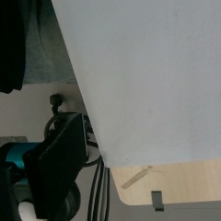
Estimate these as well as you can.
[INFO] the mat at (188, 83) depth (from camera): 276 millimetres.
[INFO] estimated 3D distance, point (46, 114) to the mat at (188, 83): 1110 millimetres.
[INFO] which farther point (42, 135) vs point (94, 50): Point (42, 135).
[INFO] estimated 3D distance, point (133, 193) to point (126, 156): 120 millimetres.
[INFO] closer: point (45, 124) or point (98, 41): Point (98, 41).
[INFO] front-most of point (133, 193), point (46, 114): Point (133, 193).
[INFO] line length point (45, 124) to point (98, 41): 1107 millimetres.
